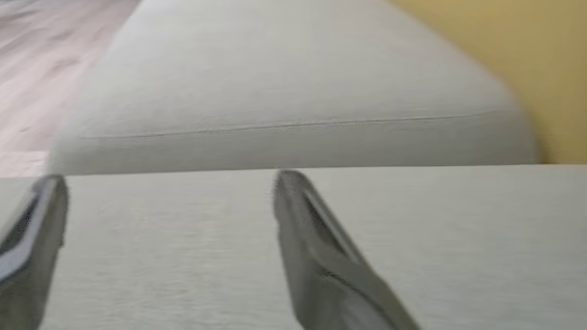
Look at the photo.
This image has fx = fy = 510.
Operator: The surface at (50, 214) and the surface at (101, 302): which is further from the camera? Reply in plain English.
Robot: When the surface at (50, 214) and the surface at (101, 302) are compared by camera distance, the farther is the surface at (101, 302).
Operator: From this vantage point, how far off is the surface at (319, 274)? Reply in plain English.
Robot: The surface at (319, 274) has a depth from the camera of 84 mm.
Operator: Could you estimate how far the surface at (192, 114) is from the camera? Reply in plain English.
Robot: The depth of the surface at (192, 114) is 570 mm.
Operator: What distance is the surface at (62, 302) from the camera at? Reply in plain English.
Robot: Relative to the camera, the surface at (62, 302) sits at a depth of 245 mm.
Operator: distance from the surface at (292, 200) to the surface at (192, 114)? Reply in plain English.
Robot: A string stretched from the surface at (292, 200) to the surface at (192, 114) would measure 489 mm.
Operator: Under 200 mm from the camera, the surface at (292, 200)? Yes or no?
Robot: yes
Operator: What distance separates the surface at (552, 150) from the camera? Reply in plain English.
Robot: The surface at (552, 150) sits 634 mm from the camera.
